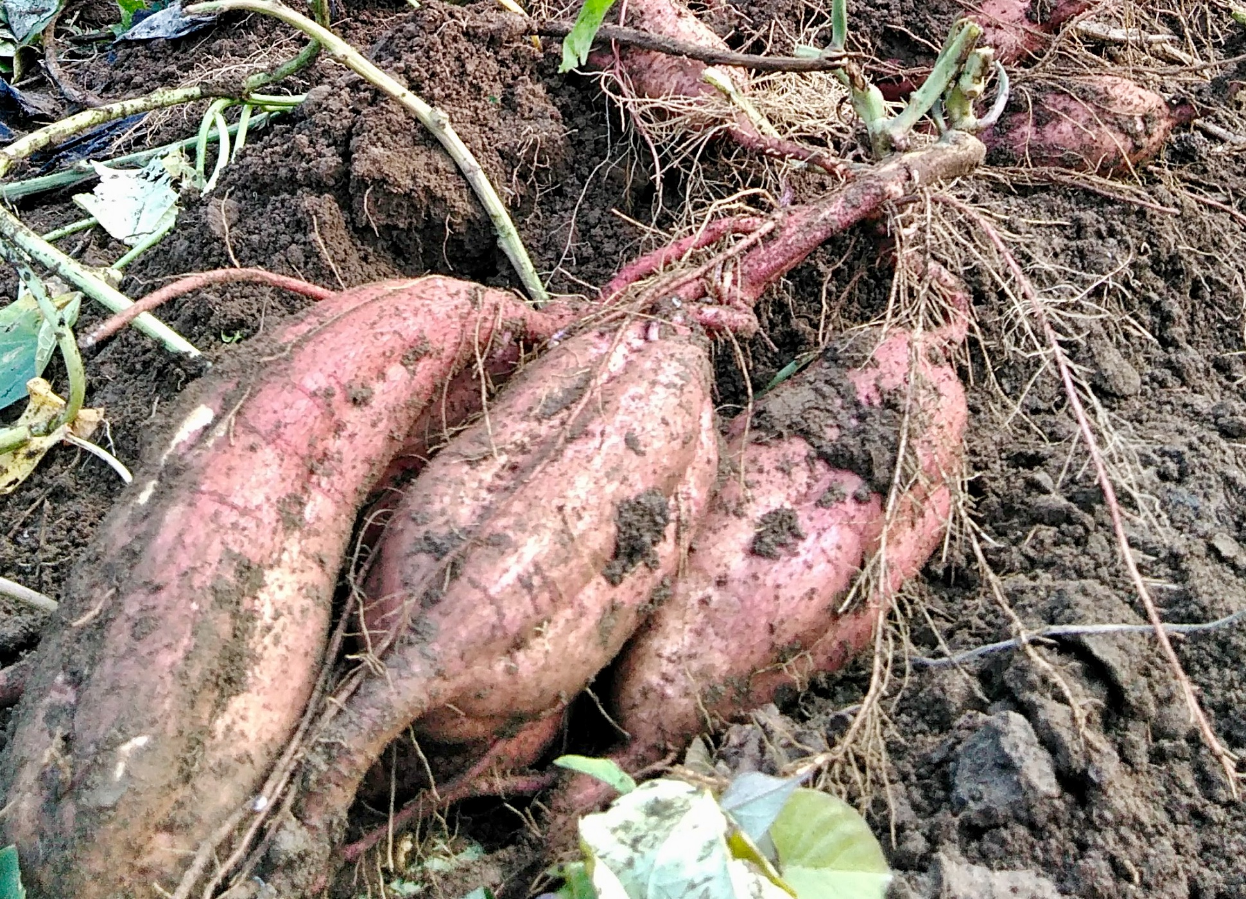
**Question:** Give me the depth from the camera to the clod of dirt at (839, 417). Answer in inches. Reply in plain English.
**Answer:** In camera coordinates, the clod of dirt at (839, 417) has a depth of 21 inches.

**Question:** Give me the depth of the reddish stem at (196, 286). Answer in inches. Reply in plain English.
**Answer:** In camera coordinates, the reddish stem at (196, 286) has a depth of 21 inches.

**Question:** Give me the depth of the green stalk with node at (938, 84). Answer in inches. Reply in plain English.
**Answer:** In camera coordinates, the green stalk with node at (938, 84) has a depth of 23 inches.

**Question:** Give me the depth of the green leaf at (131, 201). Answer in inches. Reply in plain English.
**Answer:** In camera coordinates, the green leaf at (131, 201) has a depth of 26 inches.

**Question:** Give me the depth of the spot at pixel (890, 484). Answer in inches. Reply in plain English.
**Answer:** In camera coordinates, the spot at pixel (890, 484) has a depth of 21 inches.

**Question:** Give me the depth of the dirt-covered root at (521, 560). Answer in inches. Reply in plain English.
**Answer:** In camera coordinates, the dirt-covered root at (521, 560) has a depth of 19 inches.

